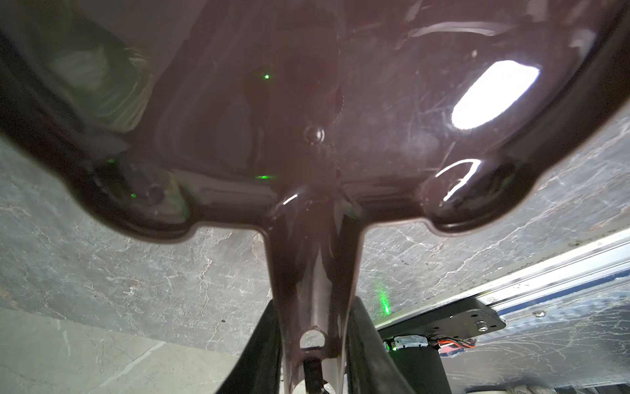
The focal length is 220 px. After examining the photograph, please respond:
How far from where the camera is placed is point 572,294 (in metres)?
0.196

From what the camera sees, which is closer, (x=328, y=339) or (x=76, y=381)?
(x=328, y=339)

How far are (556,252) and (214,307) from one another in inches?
11.75

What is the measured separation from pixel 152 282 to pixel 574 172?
0.306 metres

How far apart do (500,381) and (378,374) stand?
0.574m

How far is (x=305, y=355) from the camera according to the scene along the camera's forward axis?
6.3cm

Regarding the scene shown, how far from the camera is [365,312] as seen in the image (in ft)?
0.232

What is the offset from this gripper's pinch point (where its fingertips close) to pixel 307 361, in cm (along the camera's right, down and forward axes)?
(-0.1, -0.6, -3.3)

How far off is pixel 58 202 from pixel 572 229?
328 millimetres

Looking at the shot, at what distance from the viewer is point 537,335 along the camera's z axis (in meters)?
0.262

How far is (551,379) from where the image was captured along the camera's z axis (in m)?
0.395

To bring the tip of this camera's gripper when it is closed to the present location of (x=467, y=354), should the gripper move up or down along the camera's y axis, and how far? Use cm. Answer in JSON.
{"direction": "down", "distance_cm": 17.0}

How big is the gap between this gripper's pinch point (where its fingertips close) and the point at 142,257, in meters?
0.155

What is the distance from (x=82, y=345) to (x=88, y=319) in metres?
0.116

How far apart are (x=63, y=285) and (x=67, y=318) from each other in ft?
0.305

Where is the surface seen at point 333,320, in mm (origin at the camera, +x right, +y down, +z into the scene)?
(6, 43, 77)

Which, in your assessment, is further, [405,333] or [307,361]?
[405,333]

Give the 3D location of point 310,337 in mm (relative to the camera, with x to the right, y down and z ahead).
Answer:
(-2, 44, 69)

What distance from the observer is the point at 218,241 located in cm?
15.7

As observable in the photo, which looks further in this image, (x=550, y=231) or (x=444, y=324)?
(x=444, y=324)

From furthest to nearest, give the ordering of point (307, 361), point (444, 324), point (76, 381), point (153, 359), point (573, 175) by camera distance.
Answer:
point (153, 359)
point (76, 381)
point (444, 324)
point (573, 175)
point (307, 361)

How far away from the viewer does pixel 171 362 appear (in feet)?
1.196

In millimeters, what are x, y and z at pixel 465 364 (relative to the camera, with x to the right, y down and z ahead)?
(235, 259, 345)

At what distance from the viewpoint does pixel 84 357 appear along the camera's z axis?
310mm

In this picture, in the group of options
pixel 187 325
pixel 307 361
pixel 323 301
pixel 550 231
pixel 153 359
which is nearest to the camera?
pixel 307 361

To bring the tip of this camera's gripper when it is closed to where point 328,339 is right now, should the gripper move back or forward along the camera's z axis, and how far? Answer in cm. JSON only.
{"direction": "back", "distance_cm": 2.6}

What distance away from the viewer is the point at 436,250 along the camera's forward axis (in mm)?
161
